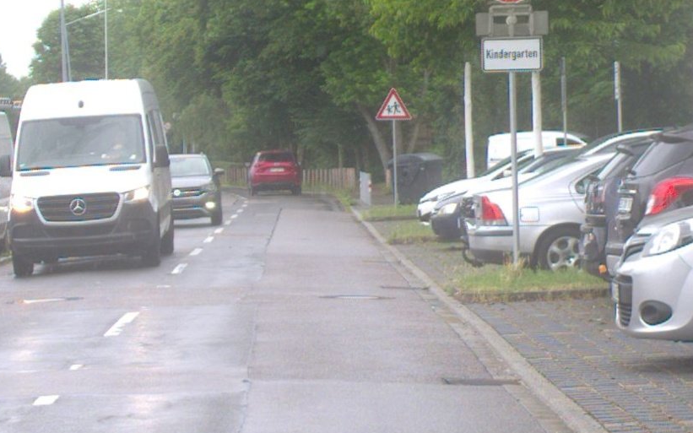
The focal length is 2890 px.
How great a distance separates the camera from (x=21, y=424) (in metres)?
15.5

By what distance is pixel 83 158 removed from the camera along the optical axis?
126 feet

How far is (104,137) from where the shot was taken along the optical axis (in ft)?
133

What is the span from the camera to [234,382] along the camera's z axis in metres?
18.0

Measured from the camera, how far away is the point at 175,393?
1717cm

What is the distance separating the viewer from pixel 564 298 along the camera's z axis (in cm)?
2647

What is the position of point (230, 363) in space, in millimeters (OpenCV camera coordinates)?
(-782, 991, 19631)

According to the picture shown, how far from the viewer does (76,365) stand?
19.7 m

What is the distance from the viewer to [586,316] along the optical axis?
23.8m

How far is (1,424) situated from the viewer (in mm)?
15420
